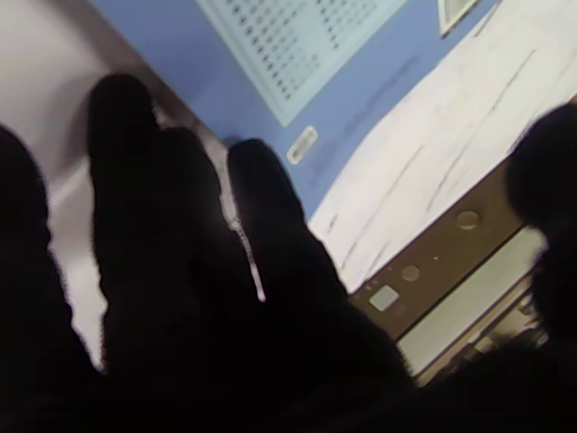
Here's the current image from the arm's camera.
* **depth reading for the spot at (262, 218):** 11.9 cm
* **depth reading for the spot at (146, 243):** 8.9 cm
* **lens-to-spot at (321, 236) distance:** 25.0 cm
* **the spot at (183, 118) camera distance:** 13.0 cm
